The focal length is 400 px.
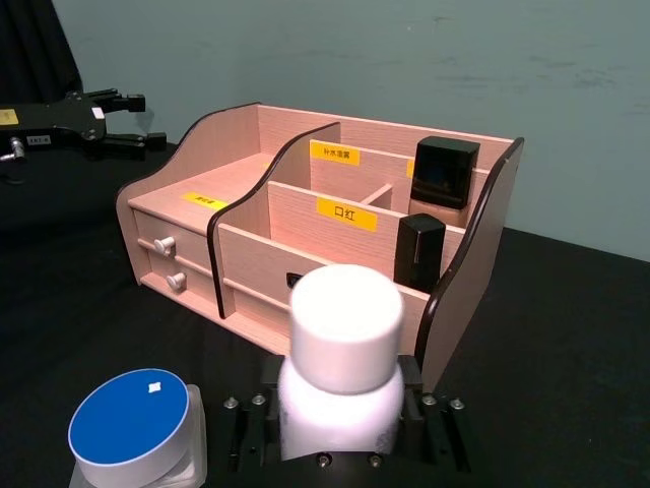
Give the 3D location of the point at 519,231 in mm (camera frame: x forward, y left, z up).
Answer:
(474, -235, 16)

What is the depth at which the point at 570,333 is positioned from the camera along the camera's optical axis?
318mm

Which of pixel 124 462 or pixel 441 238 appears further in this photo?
pixel 441 238

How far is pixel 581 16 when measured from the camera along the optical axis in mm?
372

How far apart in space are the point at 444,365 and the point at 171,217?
0.234m

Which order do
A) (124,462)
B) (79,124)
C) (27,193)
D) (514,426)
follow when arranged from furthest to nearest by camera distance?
1. (27,193)
2. (79,124)
3. (514,426)
4. (124,462)

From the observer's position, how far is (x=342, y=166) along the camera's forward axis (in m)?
0.345

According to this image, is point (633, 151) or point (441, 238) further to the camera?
point (633, 151)

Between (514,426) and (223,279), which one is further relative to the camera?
(223,279)

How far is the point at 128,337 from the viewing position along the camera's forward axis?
1.030 ft

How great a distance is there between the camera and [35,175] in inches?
24.96

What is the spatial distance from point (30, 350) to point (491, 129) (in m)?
0.493

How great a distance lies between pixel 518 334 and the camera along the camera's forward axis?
31.6 centimetres

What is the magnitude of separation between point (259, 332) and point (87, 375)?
0.405 ft

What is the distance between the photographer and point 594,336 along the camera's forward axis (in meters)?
0.315

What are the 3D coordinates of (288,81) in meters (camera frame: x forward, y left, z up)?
(0.590, 0.050, 0.240)

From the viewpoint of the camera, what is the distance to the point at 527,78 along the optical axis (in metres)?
0.417

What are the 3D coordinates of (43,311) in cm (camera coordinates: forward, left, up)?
(34.3, 24.2, -5.8)

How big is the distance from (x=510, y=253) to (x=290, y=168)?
25.6cm

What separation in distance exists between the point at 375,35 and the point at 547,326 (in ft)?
1.258

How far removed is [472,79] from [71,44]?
87.9 centimetres

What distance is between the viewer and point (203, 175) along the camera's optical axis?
39.7 cm

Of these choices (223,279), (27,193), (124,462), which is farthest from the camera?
(27,193)
